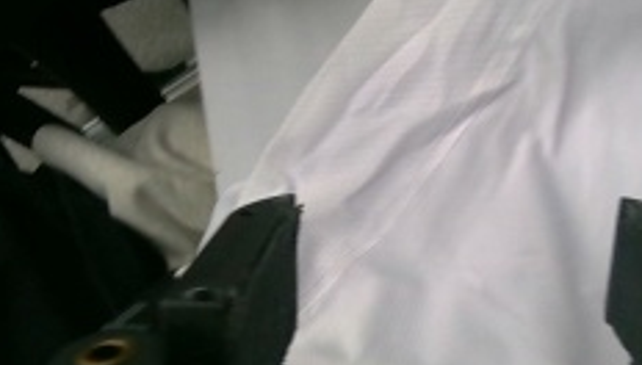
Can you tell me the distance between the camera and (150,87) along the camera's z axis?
1.928 feet

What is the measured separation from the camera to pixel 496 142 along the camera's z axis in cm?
19.2

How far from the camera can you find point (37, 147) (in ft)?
1.410

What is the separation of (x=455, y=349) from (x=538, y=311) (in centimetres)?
2.7

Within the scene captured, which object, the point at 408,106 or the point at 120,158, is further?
the point at 120,158

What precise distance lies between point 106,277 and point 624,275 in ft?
0.955

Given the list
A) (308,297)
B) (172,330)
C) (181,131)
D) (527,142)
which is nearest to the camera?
(172,330)

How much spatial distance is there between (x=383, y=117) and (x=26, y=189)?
268 mm

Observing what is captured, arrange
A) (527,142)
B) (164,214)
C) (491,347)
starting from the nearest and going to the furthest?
(491,347)
(527,142)
(164,214)

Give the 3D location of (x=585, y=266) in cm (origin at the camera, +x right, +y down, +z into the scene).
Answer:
(7.6, 2.4, 16.5)

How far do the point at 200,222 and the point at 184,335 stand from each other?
1.007 ft

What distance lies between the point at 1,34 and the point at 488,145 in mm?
288

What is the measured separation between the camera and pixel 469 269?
0.184 m

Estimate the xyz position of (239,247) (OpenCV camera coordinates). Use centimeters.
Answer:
(-1.1, 0.9, 8.5)

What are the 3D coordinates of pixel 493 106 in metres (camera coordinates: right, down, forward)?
(0.056, -0.024, 0.188)

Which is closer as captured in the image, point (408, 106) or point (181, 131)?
point (408, 106)

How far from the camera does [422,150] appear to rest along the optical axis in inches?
7.82

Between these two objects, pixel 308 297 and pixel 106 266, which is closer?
pixel 308 297

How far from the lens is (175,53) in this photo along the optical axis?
1496 millimetres

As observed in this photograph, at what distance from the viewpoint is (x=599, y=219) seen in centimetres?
16.8

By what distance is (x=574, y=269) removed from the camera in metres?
0.166

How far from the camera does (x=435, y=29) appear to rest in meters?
0.187
